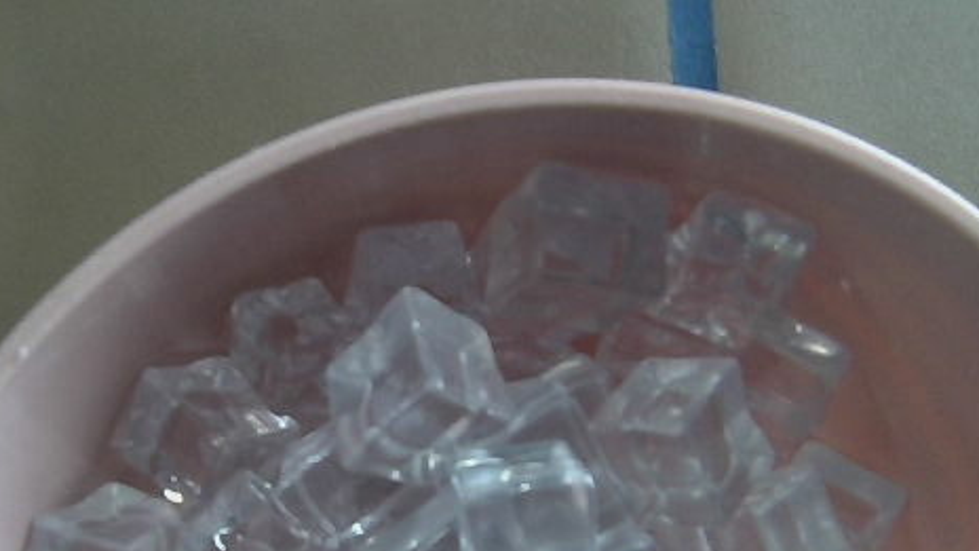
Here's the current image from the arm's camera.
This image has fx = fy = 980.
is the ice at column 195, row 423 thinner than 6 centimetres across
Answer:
Yep.
